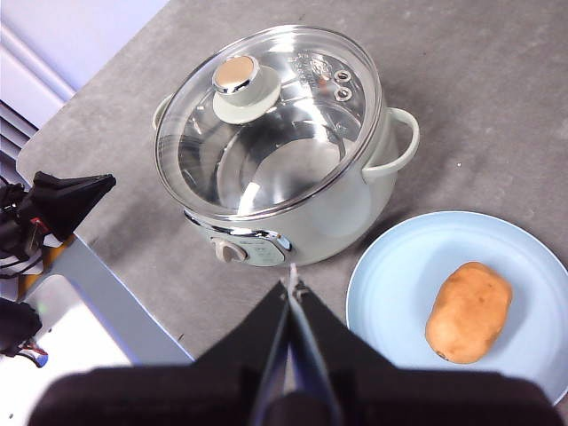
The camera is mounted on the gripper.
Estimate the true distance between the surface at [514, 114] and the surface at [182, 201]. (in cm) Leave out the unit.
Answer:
38.4
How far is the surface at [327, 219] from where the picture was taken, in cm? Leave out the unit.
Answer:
37.4
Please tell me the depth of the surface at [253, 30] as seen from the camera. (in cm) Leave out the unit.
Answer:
70.0
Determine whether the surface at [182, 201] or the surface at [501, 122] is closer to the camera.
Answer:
surface at [182, 201]
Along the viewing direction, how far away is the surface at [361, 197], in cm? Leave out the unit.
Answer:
38.1
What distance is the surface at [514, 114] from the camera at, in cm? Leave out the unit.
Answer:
46.4
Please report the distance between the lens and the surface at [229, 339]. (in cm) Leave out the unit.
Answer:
8.9
